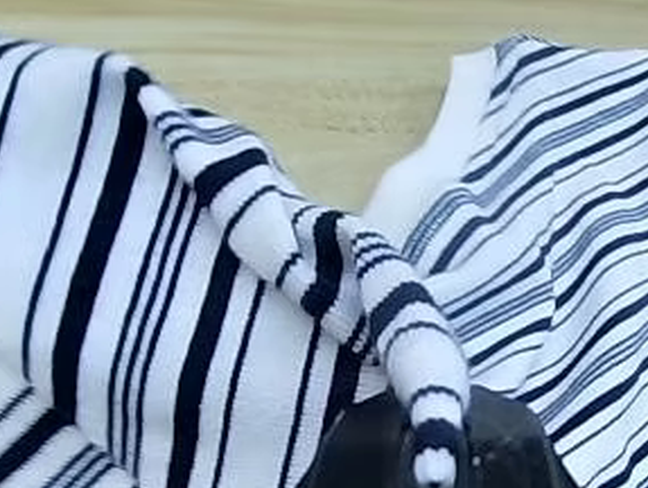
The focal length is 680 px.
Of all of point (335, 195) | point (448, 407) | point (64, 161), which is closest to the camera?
point (448, 407)

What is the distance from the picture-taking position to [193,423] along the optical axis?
0.121 meters

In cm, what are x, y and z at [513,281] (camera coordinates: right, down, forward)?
(5.0, 0.9, 17.7)

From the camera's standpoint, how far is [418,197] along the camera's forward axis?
19.1 cm

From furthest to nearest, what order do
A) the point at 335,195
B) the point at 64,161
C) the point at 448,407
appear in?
the point at 335,195
the point at 64,161
the point at 448,407

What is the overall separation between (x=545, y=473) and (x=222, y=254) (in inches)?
3.08

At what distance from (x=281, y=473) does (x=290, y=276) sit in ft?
0.111

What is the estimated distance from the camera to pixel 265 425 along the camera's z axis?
0.119m

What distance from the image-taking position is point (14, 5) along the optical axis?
19.7 cm

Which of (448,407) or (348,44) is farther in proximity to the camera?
(348,44)

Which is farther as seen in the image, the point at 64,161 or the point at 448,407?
the point at 64,161

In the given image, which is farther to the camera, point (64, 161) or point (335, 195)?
point (335, 195)

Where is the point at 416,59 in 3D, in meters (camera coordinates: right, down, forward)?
(0.031, -0.059, 0.234)

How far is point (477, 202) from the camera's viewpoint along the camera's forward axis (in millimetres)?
196

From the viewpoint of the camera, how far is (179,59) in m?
0.203

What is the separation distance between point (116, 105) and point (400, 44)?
12.3 centimetres

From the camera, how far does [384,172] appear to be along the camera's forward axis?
197 mm

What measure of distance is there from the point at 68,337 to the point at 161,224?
0.98 inches

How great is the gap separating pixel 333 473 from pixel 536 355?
111 millimetres

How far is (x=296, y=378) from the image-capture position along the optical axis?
120 mm

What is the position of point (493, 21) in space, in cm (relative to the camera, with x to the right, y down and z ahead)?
(6.2, -8.0, 25.9)

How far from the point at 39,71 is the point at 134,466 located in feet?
0.240

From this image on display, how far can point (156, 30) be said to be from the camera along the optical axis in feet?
0.682
